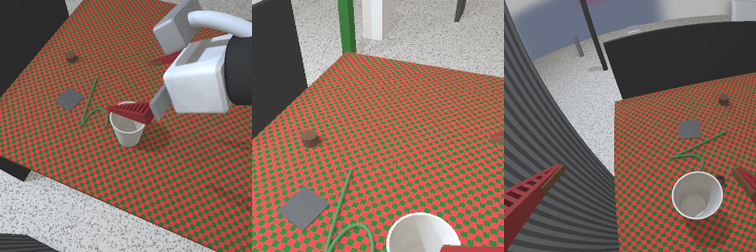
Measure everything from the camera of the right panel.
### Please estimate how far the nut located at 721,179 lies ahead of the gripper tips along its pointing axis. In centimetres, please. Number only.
22.5

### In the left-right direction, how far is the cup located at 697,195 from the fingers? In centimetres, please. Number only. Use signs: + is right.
11.1

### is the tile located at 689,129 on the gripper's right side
Yes.

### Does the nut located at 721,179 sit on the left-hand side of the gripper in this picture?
No.

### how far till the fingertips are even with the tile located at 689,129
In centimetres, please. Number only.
37.4

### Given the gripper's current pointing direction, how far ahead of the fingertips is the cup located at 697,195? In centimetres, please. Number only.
20.7

